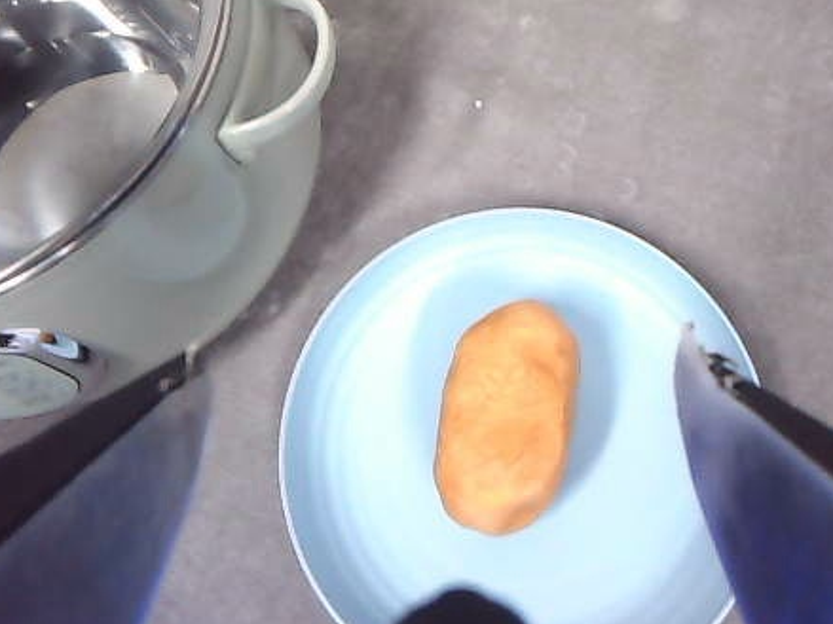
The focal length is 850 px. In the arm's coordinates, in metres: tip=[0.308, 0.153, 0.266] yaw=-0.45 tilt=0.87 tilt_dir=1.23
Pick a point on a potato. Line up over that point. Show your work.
Potato: at (515, 372)
Where the gripper would land: (516, 552)
Error right in the picture ~ 0.003 m
Error up in the picture ~ 0.056 m
Picture right, in the arm's axes = (cos(yaw), sin(yaw)) = (cos(-0.45), sin(-0.45)) = (0.900, -0.435)
Picture up, in the arm's axes = (-sin(yaw), cos(yaw)) = (0.435, 0.900)
Move = error right * picture right + error up * picture up = 0.003 * (0.900, -0.435) + 0.056 * (0.435, 0.900) = (0.027, 0.049) m
Target = tip + move = (0.308, 0.153) + (0.027, 0.049) = (0.335, 0.202) m
Distance to move = sqrt(0.027**2 + 0.049**2) = 0.056 m
Lined up before the move (within 0.02 m)? 0.056 >= 0.02, so no
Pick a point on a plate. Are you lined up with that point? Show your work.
Plate: at (615, 575)
Where the gripper would land: (516, 552)
Error right in the picture ~ 0.019 m
Error up in the picture ~ -0.034 m
Picture right, in the arm's axes = (cos(yaw), sin(yaw)) = (cos(-0.45), sin(-0.45)) = (0.900, -0.435)
Picture up, in the arm's axes = (-sin(yaw), cos(yaw)) = (0.435, 0.900)
Move = error right * picture right + error up * picture up = 0.019 * (0.900, -0.435) + (-0.034) * (0.435, 0.900) = (0.002, -0.039) m
Target = tip + move = (0.308, 0.153) + (0.002, -0.039) = (0.310, 0.114) m
Distance to move = sqrt(0.002**2 + (-0.039)**2) = 0.039 m
Lined up (within 0.02 m)? 0.039 >= 0.02, so no
